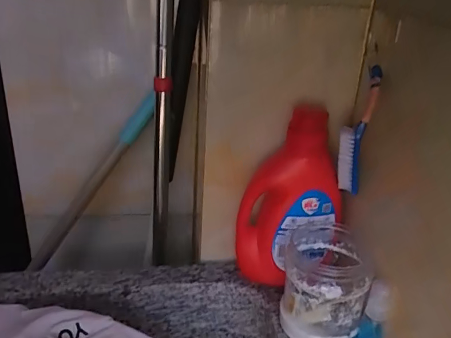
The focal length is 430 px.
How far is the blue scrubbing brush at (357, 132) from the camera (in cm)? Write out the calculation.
Edges: (373, 65), (346, 191)
True size across the view ≈ 15.6 cm
Size in the image = √((373 − 346)² + (191 − 65)²) = 129 px
Distance = focal length × true size ÷ size in the image = 430 × 15.6 ÷ 129 = 52.0 cm
